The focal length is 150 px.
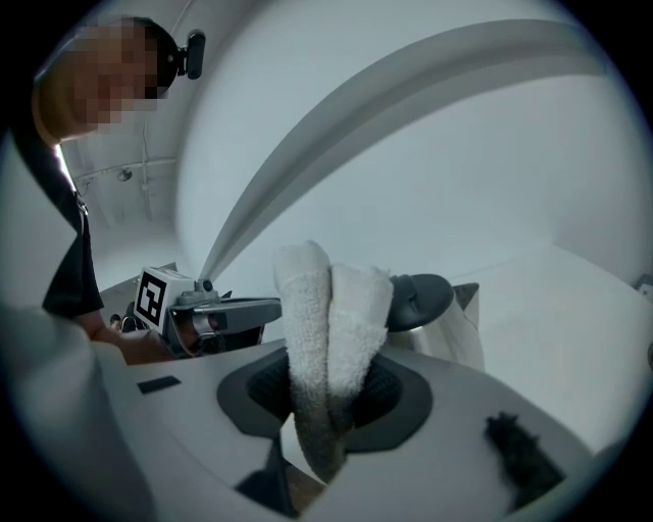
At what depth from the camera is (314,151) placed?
0.56 m

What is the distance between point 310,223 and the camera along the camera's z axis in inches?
27.33

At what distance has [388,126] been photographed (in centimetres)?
39.9

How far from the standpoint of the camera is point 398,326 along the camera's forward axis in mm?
114

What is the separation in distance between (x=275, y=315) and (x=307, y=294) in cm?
11.0

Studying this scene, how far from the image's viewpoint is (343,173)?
53.9 cm

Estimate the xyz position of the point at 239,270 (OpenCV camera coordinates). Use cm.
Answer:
(-78.4, 9.7, 126.3)

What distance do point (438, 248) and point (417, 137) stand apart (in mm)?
371

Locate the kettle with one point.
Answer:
(444, 320)

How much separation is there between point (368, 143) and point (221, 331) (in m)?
0.63

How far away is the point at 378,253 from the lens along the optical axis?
579 mm

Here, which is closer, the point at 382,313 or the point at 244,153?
the point at 382,313

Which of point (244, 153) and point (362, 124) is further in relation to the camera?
point (244, 153)

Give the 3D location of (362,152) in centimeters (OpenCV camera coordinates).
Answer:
(12.5, -38.2, 47.5)

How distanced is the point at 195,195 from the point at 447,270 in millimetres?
1805

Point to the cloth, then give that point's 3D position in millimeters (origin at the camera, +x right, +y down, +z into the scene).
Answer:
(327, 295), at (0, 19, 80)

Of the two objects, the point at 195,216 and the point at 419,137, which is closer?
the point at 419,137

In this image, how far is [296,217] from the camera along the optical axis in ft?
2.38

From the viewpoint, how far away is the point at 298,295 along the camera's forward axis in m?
0.08
